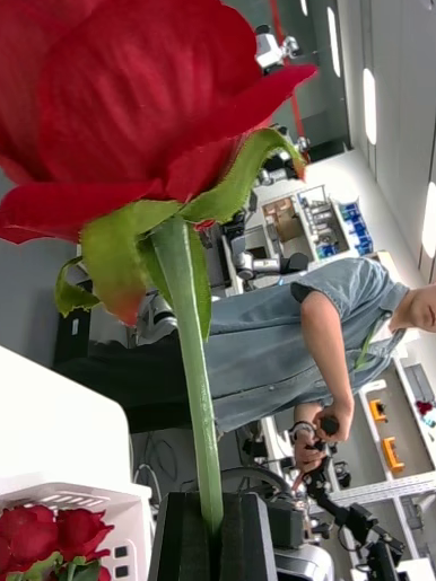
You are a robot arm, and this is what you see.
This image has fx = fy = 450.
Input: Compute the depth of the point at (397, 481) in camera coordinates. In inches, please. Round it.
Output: Its depth is about 198 inches.
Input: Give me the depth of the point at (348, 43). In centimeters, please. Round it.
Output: The point at (348, 43) sits about 589 centimeters away.
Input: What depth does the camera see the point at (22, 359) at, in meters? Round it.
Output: I'd say 0.68 meters.
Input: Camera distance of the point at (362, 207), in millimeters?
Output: Close to 6610 millimeters.
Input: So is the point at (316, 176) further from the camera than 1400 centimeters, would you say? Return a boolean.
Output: False
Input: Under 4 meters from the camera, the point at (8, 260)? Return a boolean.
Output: True
